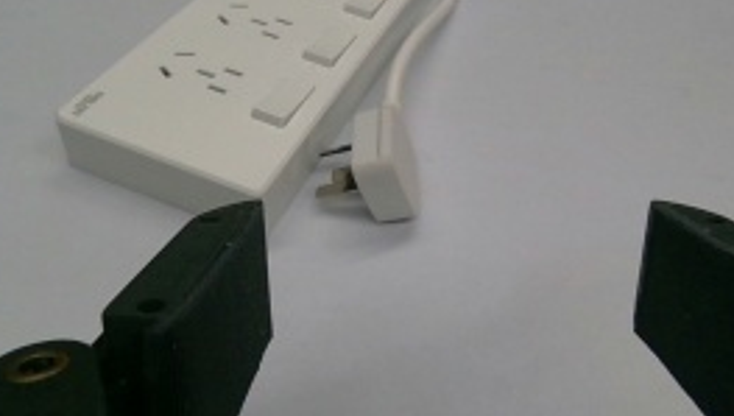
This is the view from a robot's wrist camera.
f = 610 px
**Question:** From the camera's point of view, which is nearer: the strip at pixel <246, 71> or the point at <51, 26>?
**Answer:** strip at pixel <246, 71>

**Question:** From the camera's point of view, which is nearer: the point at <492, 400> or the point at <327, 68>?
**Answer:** point at <492, 400>

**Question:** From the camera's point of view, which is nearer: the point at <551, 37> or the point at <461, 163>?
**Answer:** point at <461, 163>

